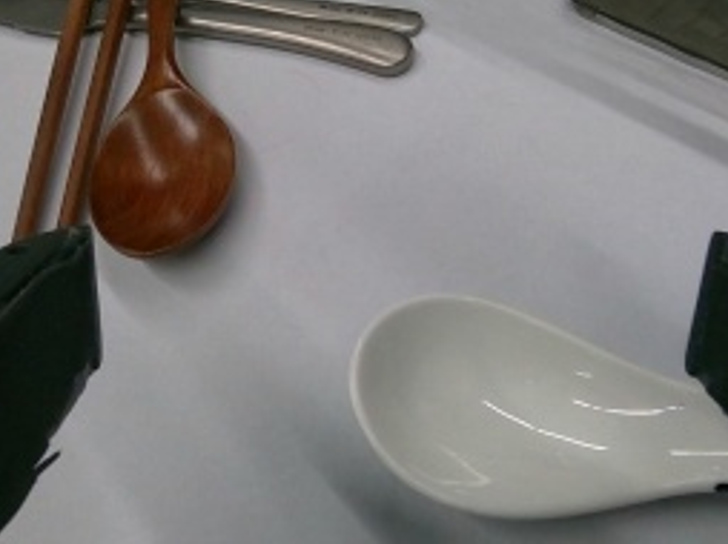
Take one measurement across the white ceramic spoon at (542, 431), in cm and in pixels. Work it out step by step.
Physical size: about 6.7 cm
Edge pixels: (353, 355), (696, 493)
Size in pixels = sqrt((696 - 353)^2 + (493 - 355)^2) = 370 px
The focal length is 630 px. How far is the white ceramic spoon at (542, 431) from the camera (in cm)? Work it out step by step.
Depth = focal length * physical size / size in pixels = 630 * 6.7 / 370 = 11.4 cm
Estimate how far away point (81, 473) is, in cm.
13.5
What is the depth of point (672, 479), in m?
0.113
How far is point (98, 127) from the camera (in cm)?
20.4
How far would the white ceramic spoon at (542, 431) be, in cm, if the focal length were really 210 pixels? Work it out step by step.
Depth = focal length * physical size / size in pixels = 210 * 6.7 / 370 = 3.8 cm
